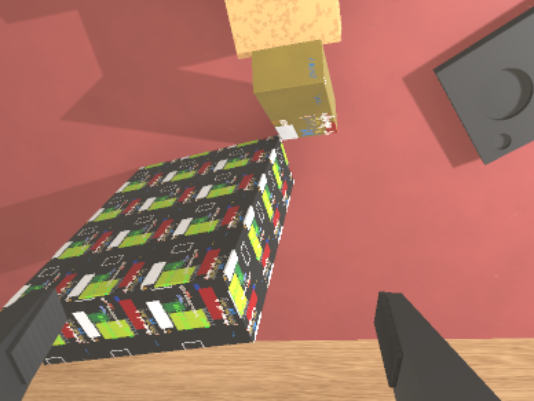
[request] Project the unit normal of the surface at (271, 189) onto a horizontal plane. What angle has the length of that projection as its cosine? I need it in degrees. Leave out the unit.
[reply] 0
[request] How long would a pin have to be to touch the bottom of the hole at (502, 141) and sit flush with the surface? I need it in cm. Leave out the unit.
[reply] 0.3
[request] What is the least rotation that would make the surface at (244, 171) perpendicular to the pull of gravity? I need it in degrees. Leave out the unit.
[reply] 90
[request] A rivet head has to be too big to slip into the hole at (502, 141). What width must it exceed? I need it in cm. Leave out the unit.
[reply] 1.5
